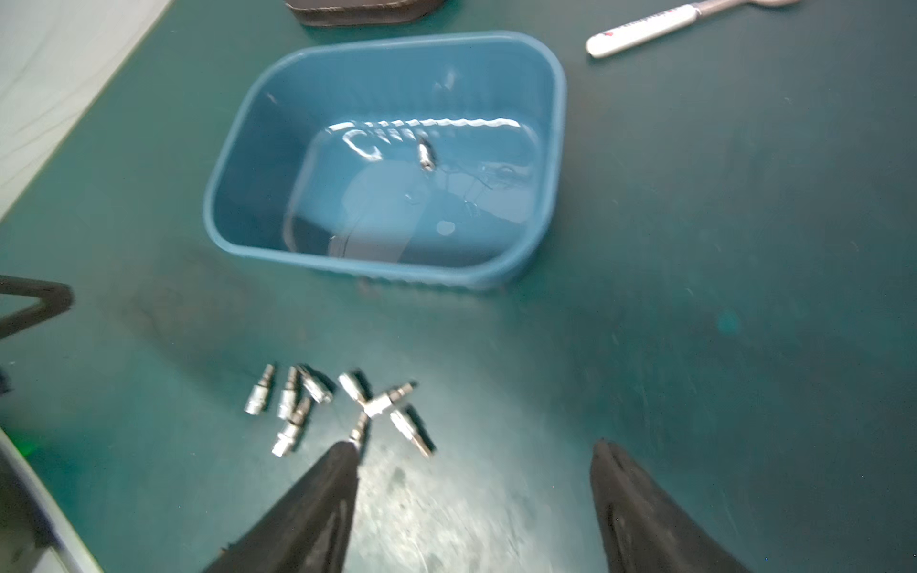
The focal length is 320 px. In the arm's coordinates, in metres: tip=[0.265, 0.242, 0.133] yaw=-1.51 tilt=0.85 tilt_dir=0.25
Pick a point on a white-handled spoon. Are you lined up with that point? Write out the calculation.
White-handled spoon: pixel (640, 27)
Where the gripper would land if lowered vertically: (511, 439)
Gap right in the picture ≈ 0.123 m
Gap up in the picture ≈ 0.302 m
Picture right, in the arm's axes = (cos(yaw), sin(yaw)) = (cos(-1.51), sin(-1.51)) = (0.061, -0.998)
Picture up, in the arm's axes = (-sin(yaw), cos(yaw)) = (0.998, 0.061)
Move = gap right · picture right + gap up · picture up = 0.123 · (0.061, -0.998) + 0.302 · (0.998, 0.061) = (0.309, -0.104) m
New position = tip + move = (0.265, 0.242) + (0.309, -0.104) = (0.574, 0.138) m
Length of the move = √(0.309² + (-0.104)²) = 0.326 m
Lined up (within 0.02 m)? 0.326 ≥ 0.02, so no
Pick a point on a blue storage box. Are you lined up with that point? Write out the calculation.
Blue storage box: pixel (258, 163)
Where the gripper would land if lowered vertically: (511, 439)
Gap right in the picture ≈ -0.197 m
Gap up in the picture ≈ 0.193 m
Picture right, in the arm's axes = (cos(yaw), sin(yaw)) = (cos(-1.51), sin(-1.51)) = (0.061, -0.998)
Picture up, in the arm's axes = (-sin(yaw), cos(yaw)) = (0.998, 0.061)
Move = gap right · picture right + gap up · picture up = -0.197 · (0.061, -0.998) + 0.193 · (0.998, 0.061) = (0.181, 0.208) m
New position = tip + move = (0.265, 0.242) + (0.181, 0.208) = (0.446, 0.450) m
Length of the move = √(0.181² + 0.208²) = 0.276 m
Lined up (within 0.02 m)? 0.276 ≥ 0.02, so no
